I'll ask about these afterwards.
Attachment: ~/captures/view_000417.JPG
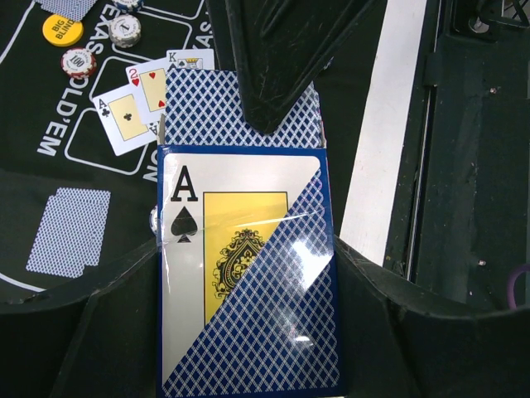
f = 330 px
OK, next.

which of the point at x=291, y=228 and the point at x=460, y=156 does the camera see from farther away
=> point at x=460, y=156
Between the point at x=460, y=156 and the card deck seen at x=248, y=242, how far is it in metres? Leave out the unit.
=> 0.411
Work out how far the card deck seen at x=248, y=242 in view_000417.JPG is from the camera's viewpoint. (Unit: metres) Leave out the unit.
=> 0.116
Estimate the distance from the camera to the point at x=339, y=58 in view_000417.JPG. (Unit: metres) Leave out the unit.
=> 0.448
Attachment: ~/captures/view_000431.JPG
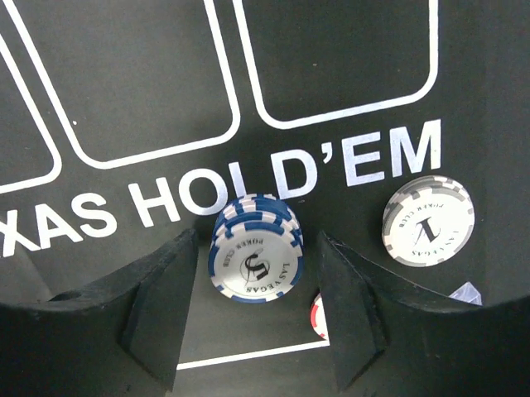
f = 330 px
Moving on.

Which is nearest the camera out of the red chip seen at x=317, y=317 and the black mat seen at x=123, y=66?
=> black mat
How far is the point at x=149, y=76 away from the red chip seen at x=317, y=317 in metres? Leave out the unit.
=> 0.137
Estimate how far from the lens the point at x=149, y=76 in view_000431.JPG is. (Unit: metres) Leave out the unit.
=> 0.125
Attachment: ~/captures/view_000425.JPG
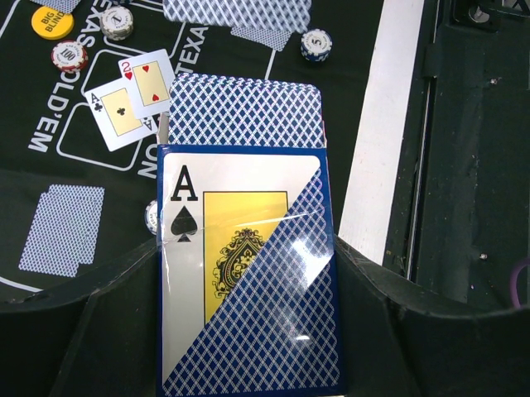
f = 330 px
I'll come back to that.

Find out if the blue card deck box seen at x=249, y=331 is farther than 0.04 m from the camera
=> Yes.
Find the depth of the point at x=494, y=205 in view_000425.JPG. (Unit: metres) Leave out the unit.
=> 0.401
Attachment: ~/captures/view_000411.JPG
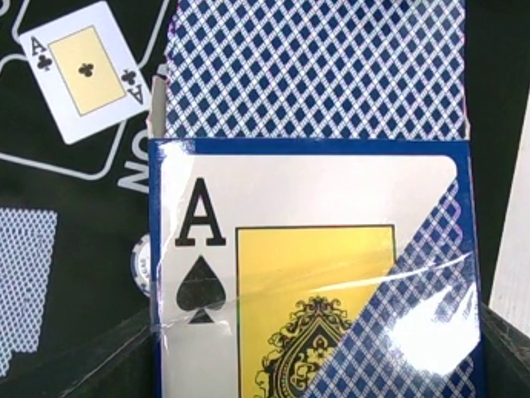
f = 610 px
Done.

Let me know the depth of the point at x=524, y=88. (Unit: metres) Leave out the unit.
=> 0.396
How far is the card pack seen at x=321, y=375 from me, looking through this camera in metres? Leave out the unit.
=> 0.111
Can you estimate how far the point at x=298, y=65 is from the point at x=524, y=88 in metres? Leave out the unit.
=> 0.319
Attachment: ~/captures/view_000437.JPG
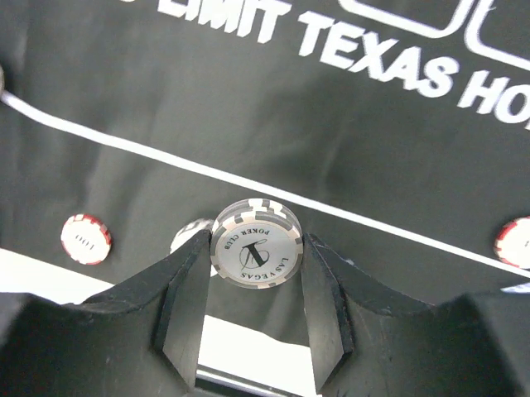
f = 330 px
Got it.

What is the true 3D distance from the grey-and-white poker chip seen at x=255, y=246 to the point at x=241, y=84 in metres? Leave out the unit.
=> 0.120
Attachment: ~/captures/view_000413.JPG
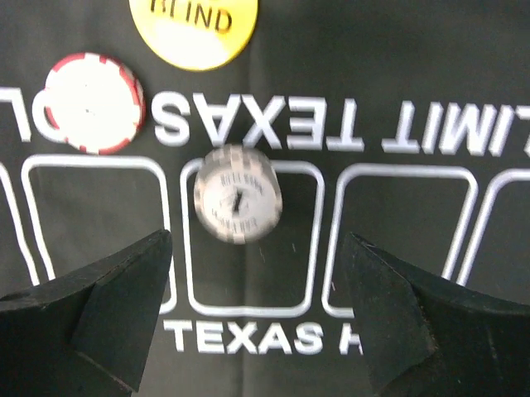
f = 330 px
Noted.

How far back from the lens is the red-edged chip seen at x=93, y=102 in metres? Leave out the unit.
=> 0.137
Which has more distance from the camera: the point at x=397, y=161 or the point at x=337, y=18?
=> point at x=397, y=161
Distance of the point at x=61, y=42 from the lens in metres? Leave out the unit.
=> 0.136
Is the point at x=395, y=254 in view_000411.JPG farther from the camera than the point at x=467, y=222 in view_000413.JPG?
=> No.
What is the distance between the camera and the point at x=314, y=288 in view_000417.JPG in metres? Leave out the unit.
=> 0.092
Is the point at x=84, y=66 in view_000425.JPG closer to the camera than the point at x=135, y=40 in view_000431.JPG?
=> No.
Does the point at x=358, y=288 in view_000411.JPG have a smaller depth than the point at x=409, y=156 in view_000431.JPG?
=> Yes.
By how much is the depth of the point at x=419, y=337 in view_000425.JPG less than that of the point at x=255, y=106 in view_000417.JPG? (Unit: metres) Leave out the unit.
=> 0.079
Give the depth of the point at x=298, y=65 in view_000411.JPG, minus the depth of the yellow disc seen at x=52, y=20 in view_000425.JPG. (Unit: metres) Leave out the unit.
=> -0.286
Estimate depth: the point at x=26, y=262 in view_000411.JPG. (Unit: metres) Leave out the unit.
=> 0.391
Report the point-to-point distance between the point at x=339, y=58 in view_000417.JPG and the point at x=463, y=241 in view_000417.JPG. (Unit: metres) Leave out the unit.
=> 0.288
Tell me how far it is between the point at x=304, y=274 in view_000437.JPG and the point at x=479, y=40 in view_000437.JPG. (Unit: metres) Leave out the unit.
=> 0.174
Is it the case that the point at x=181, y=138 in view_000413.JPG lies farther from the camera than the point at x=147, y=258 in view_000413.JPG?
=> Yes.
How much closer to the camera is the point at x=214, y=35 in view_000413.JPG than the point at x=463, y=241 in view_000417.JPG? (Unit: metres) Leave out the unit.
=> 0.265
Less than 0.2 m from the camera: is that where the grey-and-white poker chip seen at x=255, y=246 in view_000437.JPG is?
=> Yes.
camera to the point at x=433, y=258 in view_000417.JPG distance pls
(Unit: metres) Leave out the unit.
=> 0.390
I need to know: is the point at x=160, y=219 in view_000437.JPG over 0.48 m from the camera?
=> No.
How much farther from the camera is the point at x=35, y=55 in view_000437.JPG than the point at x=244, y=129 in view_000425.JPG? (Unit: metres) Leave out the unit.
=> 0.094
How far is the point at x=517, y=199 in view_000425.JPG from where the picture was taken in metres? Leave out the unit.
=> 0.404
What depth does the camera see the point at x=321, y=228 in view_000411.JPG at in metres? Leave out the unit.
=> 0.119
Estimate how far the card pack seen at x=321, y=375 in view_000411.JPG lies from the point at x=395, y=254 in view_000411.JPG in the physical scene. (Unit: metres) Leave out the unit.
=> 0.028
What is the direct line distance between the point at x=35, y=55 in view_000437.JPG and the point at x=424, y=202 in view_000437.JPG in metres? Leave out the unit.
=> 0.286
